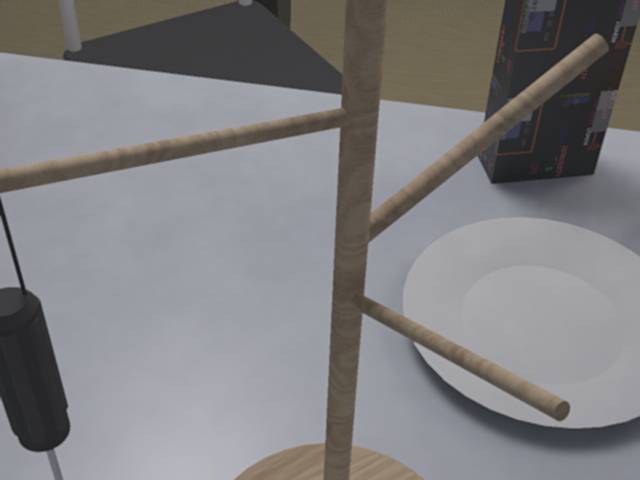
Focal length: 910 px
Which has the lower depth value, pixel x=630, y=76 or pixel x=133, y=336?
Between pixel x=630, y=76 and pixel x=133, y=336, the one closer to the camera is pixel x=133, y=336.
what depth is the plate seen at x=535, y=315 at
Seen from the camera, the plate seen at x=535, y=315 lies at a depth of 0.66 meters.
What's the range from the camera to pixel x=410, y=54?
The estimated depth of pixel x=410, y=54 from the camera is 2.67 meters.
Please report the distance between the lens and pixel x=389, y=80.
The distance from the camera to pixel x=389, y=80 comes out to 2.57 meters.
